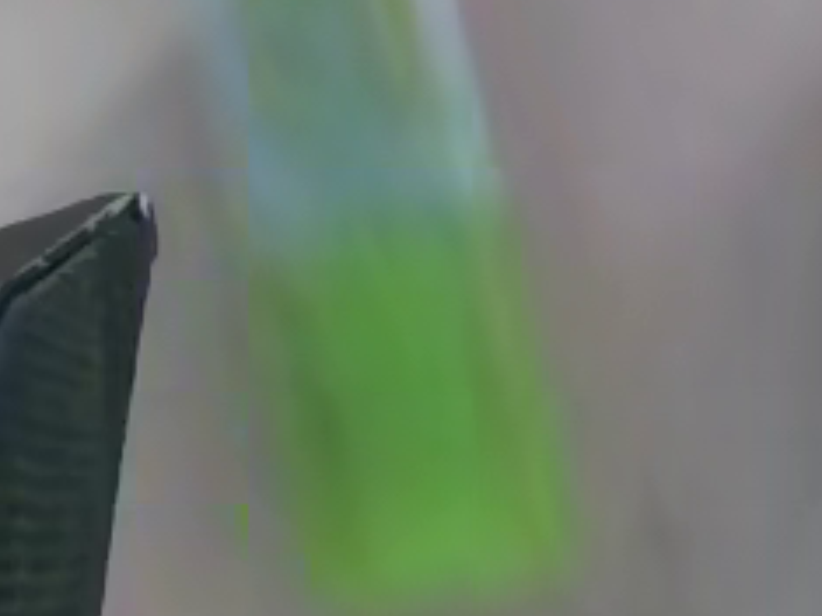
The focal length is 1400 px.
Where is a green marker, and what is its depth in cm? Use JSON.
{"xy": [337, 92], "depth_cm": 13.5}
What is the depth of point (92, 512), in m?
0.085
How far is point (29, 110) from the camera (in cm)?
13.1
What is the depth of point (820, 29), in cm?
14.6
